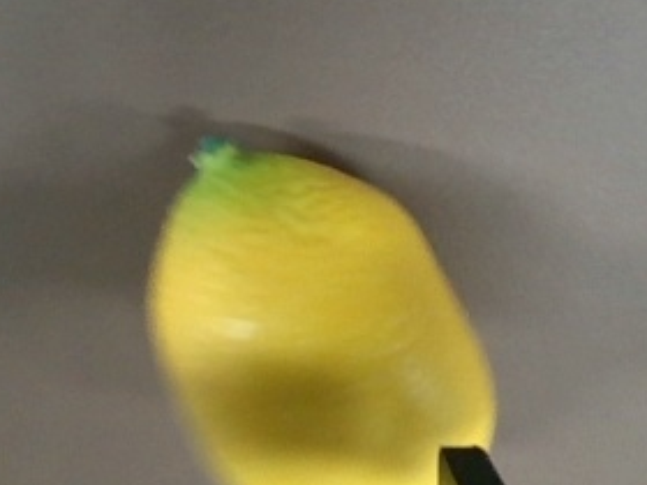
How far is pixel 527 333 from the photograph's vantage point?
0.24 m

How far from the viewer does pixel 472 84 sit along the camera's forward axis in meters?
0.21

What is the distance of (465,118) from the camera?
210 mm

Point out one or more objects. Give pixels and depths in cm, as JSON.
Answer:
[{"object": "lemon", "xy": [322, 345], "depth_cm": 18.1}]

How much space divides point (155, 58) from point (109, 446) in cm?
12.1

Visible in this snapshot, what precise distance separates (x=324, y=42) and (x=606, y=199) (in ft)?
0.25

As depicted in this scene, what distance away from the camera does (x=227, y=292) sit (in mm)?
181

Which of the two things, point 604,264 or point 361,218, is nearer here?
point 361,218

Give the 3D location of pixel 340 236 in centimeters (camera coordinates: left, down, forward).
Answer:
(-0.3, -0.2, 19.1)

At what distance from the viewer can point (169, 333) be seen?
188 mm

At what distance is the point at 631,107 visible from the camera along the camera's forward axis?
20.6cm

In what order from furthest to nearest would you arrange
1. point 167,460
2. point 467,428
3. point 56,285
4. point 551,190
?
1. point 167,460
2. point 56,285
3. point 551,190
4. point 467,428

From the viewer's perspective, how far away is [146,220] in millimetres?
228

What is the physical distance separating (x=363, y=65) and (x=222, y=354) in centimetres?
7.3

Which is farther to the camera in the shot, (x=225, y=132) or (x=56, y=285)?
(x=56, y=285)

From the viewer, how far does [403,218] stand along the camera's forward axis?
209 millimetres

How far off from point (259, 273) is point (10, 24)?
88 millimetres

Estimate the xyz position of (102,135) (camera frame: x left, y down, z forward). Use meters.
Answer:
(0.055, -0.027, 0.217)
